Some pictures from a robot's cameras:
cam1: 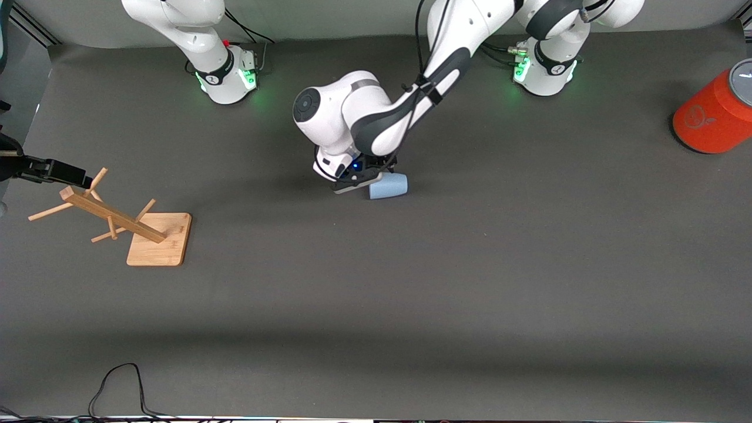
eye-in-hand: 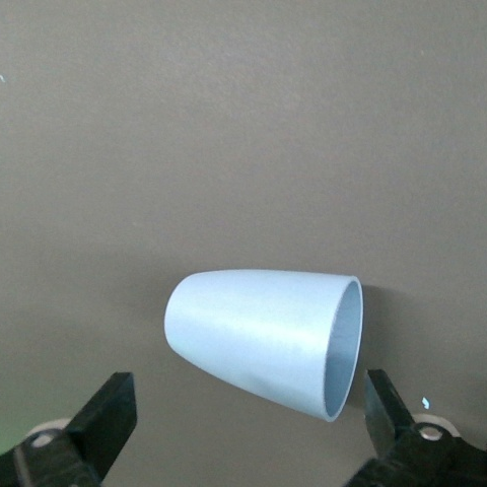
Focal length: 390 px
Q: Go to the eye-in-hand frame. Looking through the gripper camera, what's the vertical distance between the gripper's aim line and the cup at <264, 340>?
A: 1.3 cm up
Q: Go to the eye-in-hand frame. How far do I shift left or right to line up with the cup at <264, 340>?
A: 0.4 cm right
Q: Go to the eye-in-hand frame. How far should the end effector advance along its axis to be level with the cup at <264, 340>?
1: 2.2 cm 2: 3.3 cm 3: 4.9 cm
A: 2
